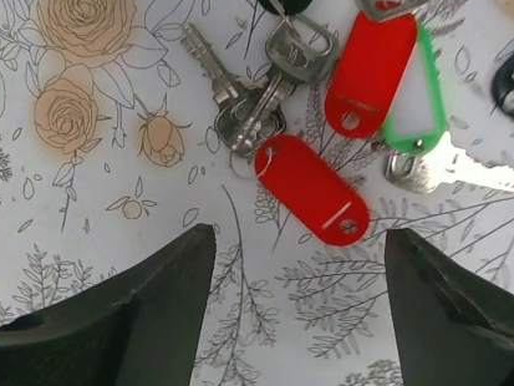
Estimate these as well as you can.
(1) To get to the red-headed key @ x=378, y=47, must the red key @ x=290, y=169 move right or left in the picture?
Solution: right
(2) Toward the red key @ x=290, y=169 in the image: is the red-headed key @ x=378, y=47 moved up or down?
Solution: down
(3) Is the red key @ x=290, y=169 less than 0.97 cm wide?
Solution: No.
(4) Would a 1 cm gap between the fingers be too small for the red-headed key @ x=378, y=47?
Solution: Yes.
